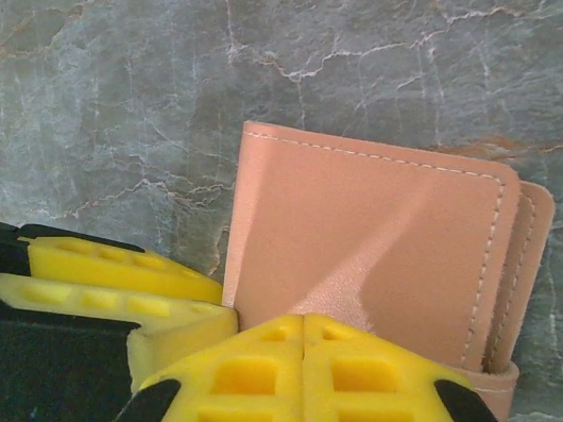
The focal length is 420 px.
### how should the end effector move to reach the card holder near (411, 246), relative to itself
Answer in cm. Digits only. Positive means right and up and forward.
(+2.3, +1.9, +0.8)

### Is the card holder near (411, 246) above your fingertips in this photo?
yes

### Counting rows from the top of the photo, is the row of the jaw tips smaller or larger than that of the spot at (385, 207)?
larger

